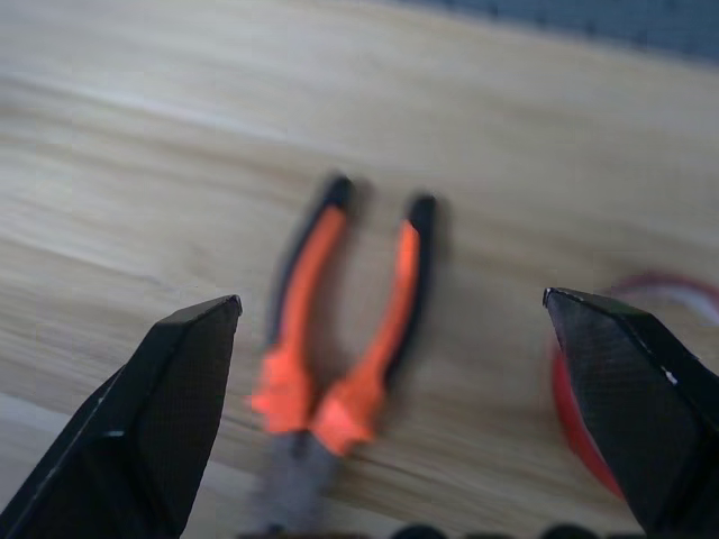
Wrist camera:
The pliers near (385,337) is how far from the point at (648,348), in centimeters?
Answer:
Approximately 9.4 cm.
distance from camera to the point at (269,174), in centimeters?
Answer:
It's roughly 19.5 cm from the lens.
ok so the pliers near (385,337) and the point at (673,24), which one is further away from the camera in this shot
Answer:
It's the point at (673,24).
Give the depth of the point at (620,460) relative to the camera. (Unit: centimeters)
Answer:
It's roughly 7.6 cm from the lens.
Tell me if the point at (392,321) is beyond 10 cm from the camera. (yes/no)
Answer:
yes
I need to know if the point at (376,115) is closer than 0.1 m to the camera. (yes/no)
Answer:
no
